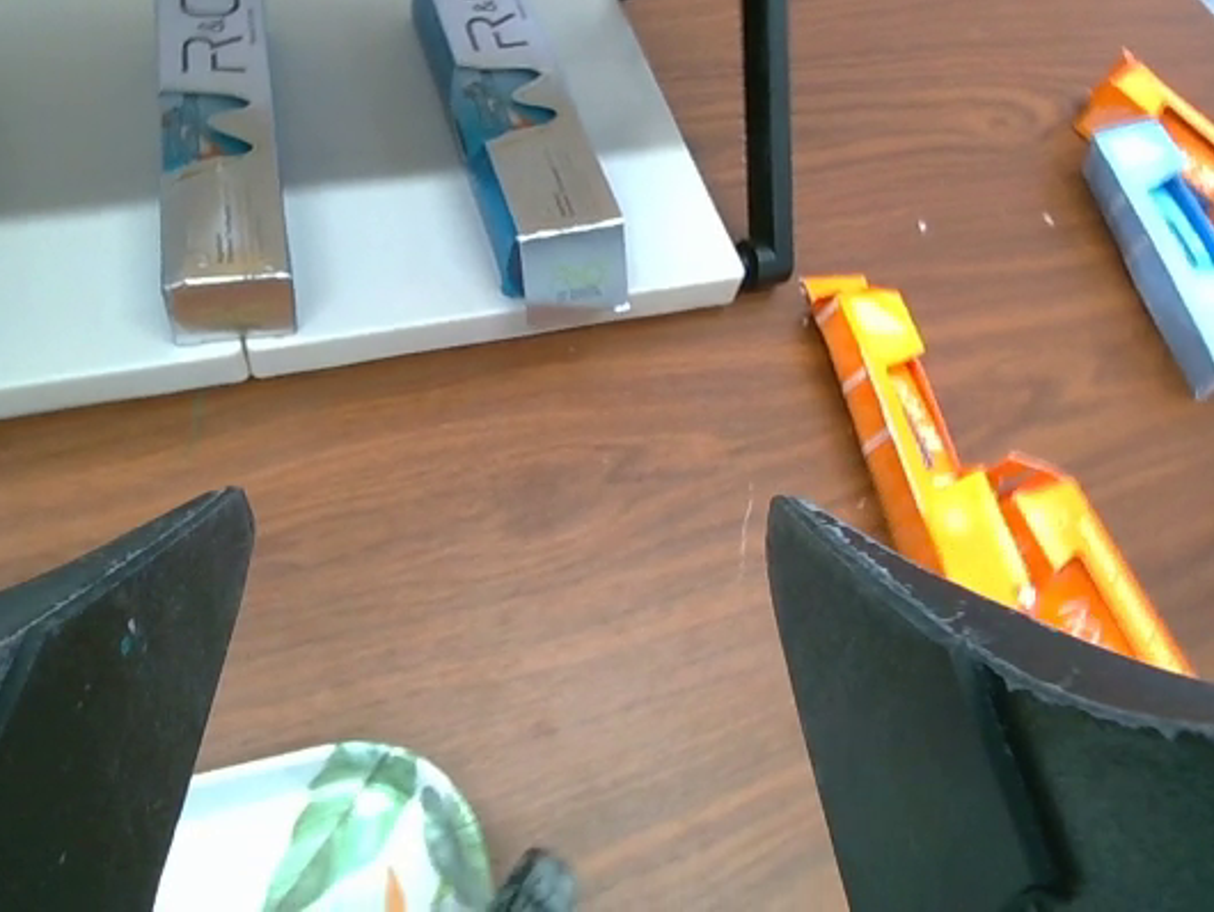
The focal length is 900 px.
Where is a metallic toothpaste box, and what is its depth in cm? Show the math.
Position in the image: (548, 202)
Edges: (461, 151), (577, 112)
Span in the image = √((577 - 461)² + (151 - 112)²) = 122 px
Real span ≈ 5.5 cm
Distance from the camera = focal length · real span / span in the image = 900 · 5.5 / 122 = 40.6 cm
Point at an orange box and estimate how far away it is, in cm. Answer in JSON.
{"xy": [1011, 532], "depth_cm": 37.6}
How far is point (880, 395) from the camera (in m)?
0.40
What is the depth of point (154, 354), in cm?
35.3
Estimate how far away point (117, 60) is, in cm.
42.8
